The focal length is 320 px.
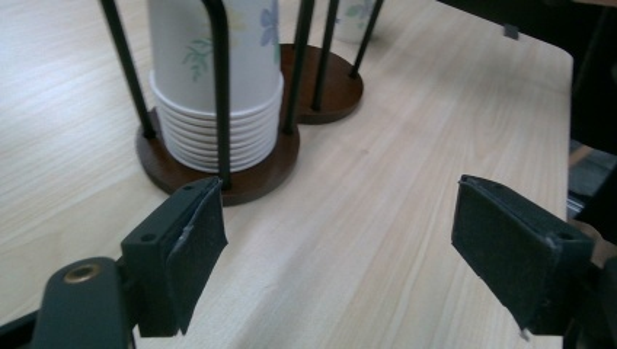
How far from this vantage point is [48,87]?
232 millimetres

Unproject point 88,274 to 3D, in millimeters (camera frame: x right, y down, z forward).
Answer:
(-42, 19, 60)

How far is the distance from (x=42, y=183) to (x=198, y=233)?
163 millimetres

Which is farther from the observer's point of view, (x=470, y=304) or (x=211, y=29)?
(x=470, y=304)

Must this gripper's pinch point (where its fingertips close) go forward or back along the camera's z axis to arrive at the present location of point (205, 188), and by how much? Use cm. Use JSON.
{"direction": "back", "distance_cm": 2.5}

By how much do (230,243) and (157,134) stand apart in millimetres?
89

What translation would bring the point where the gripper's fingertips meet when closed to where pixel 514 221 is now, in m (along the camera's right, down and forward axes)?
(0.038, 0.003, -0.041)

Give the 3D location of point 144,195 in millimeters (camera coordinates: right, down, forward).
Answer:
(-98, 12, 188)

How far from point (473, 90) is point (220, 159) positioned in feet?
0.941

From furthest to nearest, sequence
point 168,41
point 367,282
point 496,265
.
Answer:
point 367,282 → point 168,41 → point 496,265

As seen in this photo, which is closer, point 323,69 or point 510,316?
point 510,316

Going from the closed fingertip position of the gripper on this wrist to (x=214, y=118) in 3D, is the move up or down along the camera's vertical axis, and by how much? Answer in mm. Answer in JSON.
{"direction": "up", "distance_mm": 36}

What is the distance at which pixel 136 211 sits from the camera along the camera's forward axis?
18.0 cm

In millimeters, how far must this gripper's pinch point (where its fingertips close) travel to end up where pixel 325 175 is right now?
107

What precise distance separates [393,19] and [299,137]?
0.288 metres

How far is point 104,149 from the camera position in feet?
0.671

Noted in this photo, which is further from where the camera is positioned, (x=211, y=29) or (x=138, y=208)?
(x=138, y=208)

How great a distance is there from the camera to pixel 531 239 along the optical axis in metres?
0.067

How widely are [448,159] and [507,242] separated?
19.2 centimetres

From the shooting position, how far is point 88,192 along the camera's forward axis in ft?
0.599

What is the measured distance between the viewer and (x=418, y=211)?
0.213m

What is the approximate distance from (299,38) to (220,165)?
3.20 inches

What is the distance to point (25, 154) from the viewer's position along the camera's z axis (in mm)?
192

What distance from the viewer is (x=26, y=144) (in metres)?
0.197

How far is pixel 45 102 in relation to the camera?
0.731ft

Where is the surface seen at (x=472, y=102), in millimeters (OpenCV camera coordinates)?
(163, -72, 314)

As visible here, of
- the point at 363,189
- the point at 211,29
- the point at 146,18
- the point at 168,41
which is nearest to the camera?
the point at 211,29
